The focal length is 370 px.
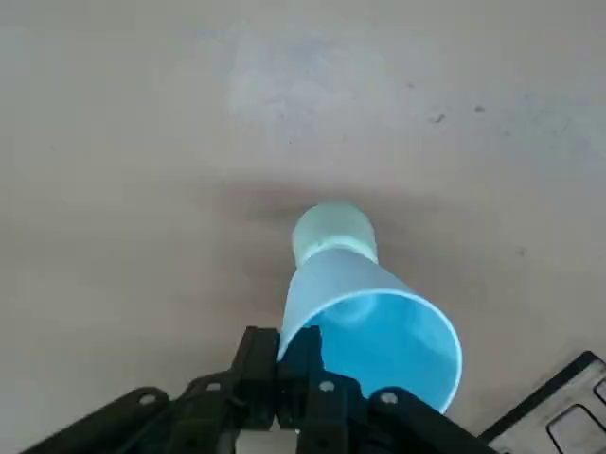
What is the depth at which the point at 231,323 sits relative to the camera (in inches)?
13.98

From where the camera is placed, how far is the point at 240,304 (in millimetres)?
350

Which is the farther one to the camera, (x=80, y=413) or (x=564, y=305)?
(x=80, y=413)

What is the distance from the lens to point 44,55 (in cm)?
29.9

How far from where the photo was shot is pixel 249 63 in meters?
0.298

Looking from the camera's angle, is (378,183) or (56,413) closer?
(378,183)

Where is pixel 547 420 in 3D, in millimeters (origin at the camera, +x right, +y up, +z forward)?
(244, -192, 367)

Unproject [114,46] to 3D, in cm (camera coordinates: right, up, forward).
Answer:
(-15.7, 15.1, 29.6)

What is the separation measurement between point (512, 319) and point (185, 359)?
32.3cm

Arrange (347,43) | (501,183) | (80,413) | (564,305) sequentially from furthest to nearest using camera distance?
(80,413) > (564,305) > (501,183) > (347,43)

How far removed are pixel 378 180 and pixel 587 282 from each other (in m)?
0.221

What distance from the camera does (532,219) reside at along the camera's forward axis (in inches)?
12.79

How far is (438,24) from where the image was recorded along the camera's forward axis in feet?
0.945

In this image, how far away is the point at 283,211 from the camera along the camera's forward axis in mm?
327

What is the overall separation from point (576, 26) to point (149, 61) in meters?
0.343

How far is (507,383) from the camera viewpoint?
1.201ft

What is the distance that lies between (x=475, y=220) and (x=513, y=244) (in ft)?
0.141

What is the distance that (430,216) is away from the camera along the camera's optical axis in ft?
1.069

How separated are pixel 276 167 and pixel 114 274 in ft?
0.607

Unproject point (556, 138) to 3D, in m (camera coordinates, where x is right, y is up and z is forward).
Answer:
(0.212, 0.079, 0.308)

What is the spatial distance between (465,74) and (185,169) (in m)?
0.248

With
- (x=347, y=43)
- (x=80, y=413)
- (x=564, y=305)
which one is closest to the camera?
(x=347, y=43)
